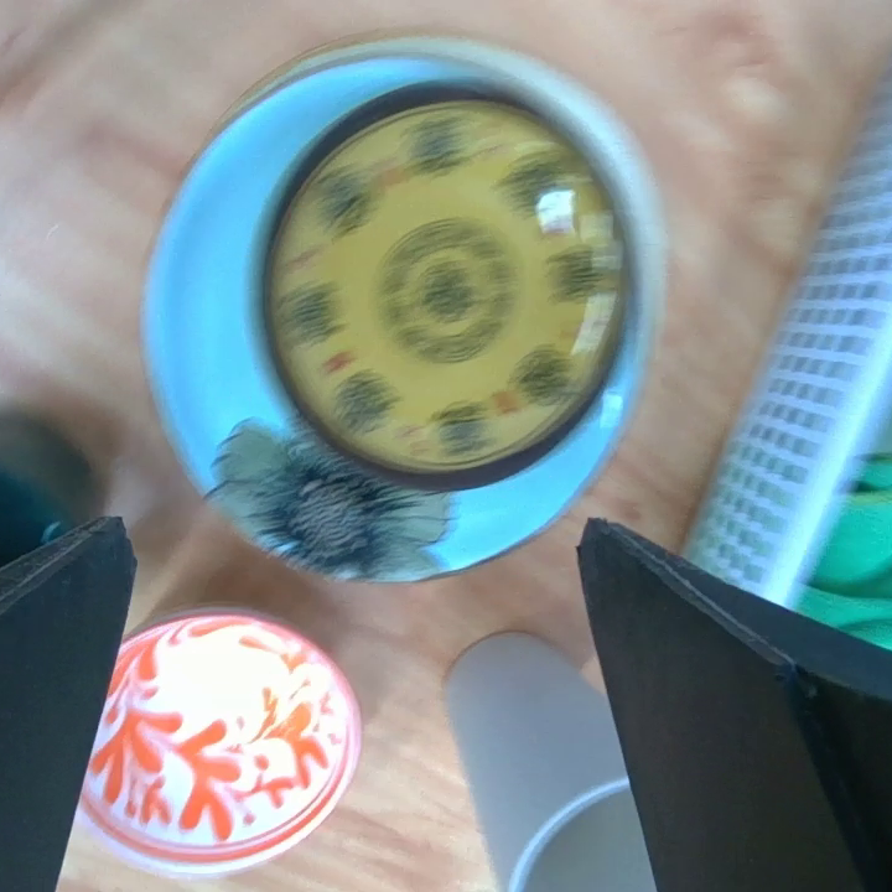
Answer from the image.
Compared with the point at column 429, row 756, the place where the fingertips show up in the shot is higher.
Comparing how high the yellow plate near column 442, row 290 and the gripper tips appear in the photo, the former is higher.
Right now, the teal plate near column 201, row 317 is 6.4 inches from the gripper tips.
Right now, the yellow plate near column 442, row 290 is 7.3 inches from the gripper tips.
